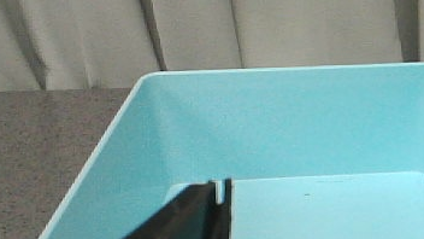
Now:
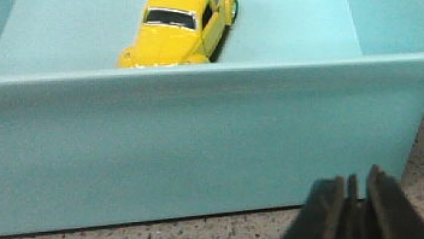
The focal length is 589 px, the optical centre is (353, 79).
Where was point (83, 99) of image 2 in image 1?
out of view
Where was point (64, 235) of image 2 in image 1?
out of view
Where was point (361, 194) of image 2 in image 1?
out of view
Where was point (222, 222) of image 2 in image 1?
out of view
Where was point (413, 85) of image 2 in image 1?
out of view
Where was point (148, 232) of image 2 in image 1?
out of view
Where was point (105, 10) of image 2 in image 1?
out of view
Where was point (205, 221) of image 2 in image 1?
out of view
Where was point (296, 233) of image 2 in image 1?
on the gripper
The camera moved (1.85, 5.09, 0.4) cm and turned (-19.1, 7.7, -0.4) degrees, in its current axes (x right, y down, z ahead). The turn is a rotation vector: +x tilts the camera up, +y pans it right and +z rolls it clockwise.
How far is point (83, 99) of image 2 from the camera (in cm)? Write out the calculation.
In image 1: out of view, so can't triangulate
Estimated depth ~ 20.9 cm
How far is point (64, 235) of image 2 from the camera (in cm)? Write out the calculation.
In image 1: out of view, so can't triangulate
Estimated depth ~ 27.0 cm
